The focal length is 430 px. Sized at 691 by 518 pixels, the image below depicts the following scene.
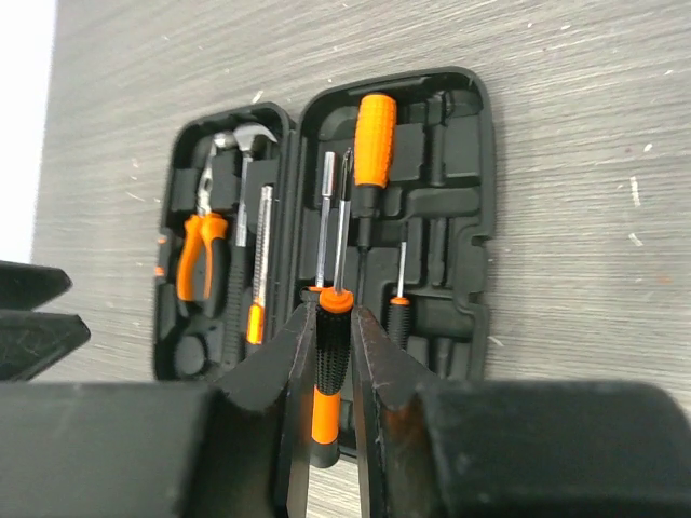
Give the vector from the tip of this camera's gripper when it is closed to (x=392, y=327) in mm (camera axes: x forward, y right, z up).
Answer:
(120, 36, -23)

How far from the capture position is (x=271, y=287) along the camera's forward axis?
1.052 ft

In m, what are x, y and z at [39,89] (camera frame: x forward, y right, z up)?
(0.643, -0.461, 0.268)

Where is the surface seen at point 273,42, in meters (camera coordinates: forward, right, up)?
(0.387, -0.061, 0.203)

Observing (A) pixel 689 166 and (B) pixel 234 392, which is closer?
(B) pixel 234 392

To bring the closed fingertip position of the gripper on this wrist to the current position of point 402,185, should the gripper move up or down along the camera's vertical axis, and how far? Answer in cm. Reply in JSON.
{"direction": "up", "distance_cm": 7.0}

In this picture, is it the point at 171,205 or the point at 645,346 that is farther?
the point at 171,205

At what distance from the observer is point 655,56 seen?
0.759ft

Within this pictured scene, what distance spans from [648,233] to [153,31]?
53.4 centimetres

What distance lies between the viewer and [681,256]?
217mm

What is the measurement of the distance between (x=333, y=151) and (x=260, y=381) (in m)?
0.26

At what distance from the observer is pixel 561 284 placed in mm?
246

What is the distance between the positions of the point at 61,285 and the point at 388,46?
0.913 ft

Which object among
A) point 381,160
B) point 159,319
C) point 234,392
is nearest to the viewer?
point 234,392

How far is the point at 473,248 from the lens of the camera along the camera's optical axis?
0.24 metres

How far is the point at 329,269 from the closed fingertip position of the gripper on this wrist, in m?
0.15

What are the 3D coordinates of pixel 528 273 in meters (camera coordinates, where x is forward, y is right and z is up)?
(0.256, 0.114, -0.006)

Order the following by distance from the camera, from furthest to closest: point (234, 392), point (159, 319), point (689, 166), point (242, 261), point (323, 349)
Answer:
1. point (159, 319)
2. point (242, 261)
3. point (689, 166)
4. point (323, 349)
5. point (234, 392)

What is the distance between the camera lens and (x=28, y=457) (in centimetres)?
3.1

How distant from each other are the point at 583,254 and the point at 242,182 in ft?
0.85

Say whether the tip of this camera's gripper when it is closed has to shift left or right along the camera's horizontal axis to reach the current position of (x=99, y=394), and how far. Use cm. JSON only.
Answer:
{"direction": "left", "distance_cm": 1.7}

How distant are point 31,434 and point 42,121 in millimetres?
788

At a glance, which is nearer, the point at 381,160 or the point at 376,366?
the point at 376,366

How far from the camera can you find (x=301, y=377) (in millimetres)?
87

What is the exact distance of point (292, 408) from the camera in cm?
7.1

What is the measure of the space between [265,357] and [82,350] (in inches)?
20.38

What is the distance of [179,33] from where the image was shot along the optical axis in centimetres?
46.5
